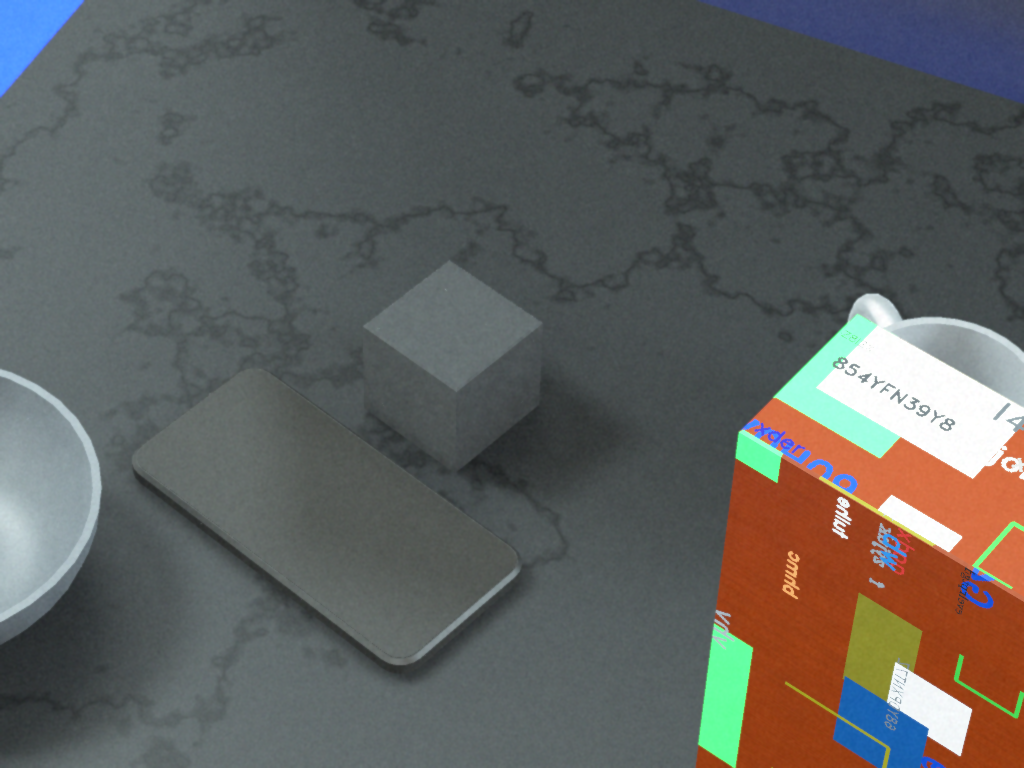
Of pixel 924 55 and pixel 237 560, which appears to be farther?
pixel 924 55

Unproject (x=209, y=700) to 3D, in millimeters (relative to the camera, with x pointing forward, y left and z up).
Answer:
(1020, 106, -111)

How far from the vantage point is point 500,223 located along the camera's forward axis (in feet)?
3.878

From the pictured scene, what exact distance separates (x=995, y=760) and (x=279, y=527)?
37.1 centimetres

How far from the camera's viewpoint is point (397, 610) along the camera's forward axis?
1039 mm

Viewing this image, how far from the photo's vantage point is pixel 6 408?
106.7cm

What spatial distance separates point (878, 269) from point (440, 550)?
0.763 feet

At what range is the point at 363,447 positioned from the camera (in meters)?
1.089

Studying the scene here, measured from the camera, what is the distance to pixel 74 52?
1244 mm

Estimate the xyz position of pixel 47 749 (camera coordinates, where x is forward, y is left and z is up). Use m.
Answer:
(1.005, 0.160, -0.126)

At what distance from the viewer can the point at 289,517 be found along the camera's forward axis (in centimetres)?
106.6

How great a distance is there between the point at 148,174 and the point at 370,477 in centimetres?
19.3

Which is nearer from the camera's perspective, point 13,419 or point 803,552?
point 803,552

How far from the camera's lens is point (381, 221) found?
1181mm

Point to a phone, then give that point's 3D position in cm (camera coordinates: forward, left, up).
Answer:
[328,519], at (106.6, 6.7, -5.0)

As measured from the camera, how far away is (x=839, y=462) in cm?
74.1

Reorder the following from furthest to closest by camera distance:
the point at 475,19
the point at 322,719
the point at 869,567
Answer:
the point at 475,19
the point at 322,719
the point at 869,567

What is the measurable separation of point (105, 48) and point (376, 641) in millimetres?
343
